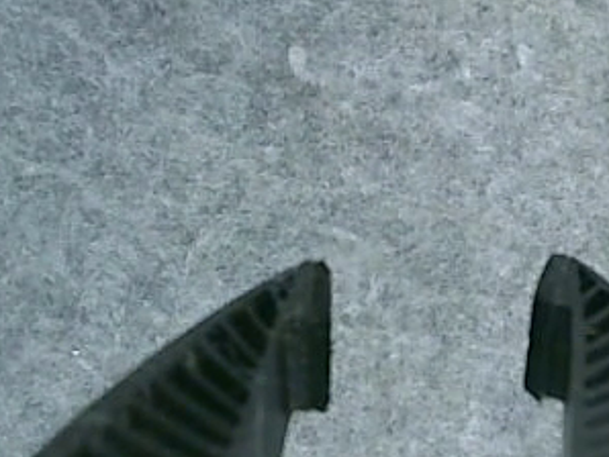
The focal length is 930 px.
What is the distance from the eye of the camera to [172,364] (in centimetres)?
10.8

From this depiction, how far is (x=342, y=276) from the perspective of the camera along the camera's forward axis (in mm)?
234

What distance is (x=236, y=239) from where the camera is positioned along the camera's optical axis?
0.236 meters

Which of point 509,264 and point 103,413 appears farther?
point 509,264

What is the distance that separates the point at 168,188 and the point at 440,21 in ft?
0.267

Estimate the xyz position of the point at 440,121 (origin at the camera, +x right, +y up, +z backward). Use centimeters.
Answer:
(3.5, 2.7, -23.5)

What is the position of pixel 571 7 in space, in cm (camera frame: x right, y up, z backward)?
(7.0, 5.8, -23.5)

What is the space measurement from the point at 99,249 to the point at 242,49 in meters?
0.061

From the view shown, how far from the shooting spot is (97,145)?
23.9 centimetres

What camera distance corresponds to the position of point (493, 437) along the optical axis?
230 mm

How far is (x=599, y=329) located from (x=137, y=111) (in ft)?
0.509

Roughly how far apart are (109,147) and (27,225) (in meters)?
0.027

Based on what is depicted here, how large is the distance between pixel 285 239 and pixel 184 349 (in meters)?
0.125

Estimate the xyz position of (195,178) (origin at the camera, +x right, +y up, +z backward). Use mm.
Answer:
(-27, 13, -237)

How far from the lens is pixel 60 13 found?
0.242 m

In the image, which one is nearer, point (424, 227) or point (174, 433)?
point (174, 433)

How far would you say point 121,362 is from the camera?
23.6 centimetres

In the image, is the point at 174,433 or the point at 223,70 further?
the point at 223,70

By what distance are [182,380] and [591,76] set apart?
0.164m

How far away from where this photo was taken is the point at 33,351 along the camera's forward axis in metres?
0.237

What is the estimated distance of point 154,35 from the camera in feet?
0.788
